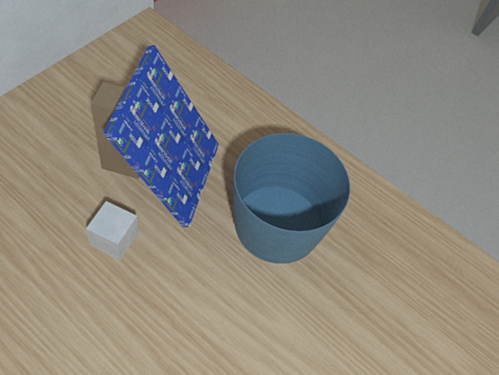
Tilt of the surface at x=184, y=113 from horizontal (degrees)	59
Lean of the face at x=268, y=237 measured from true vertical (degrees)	5
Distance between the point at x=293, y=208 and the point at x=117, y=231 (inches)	11.4
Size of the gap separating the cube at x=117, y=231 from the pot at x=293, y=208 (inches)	5.6
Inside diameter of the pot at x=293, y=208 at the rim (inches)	6.5
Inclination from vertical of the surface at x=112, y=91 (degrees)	90
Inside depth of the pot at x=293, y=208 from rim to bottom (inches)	5.0
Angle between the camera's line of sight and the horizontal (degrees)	56
